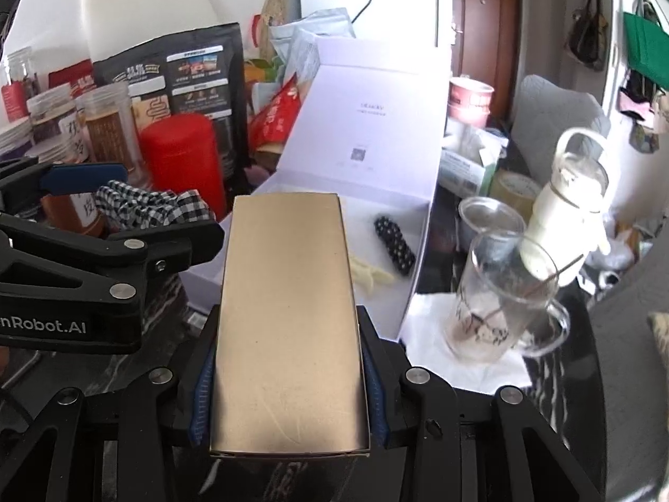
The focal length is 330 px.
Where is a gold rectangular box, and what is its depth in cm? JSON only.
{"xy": [289, 377], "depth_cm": 8.7}
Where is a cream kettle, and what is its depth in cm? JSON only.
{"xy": [566, 220], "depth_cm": 26.6}
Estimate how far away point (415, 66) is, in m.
0.445
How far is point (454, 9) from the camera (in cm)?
272.0
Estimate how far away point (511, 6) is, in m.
2.333
